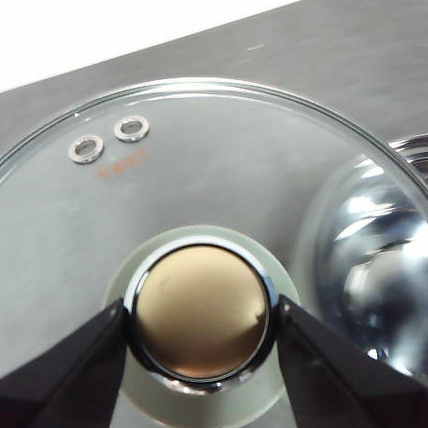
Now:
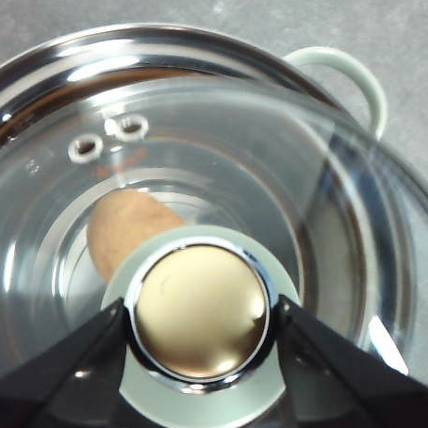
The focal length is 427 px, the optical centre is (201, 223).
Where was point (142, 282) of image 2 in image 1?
moved
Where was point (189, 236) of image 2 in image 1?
moved
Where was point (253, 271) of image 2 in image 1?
moved
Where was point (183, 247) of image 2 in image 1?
moved
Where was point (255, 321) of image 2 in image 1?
moved
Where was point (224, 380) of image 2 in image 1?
moved
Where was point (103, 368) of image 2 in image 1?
on the gripper
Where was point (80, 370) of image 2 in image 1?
on the gripper
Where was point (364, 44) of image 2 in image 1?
out of view
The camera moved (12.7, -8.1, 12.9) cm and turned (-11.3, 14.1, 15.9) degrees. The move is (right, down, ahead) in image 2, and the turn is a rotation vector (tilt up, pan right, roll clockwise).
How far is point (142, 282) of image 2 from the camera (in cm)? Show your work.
In image 1: it moved, so can't triangulate
Depth ≈ 11.9 cm
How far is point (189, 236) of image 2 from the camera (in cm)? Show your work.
In image 1: it moved, so can't triangulate
Depth ≈ 12.8 cm
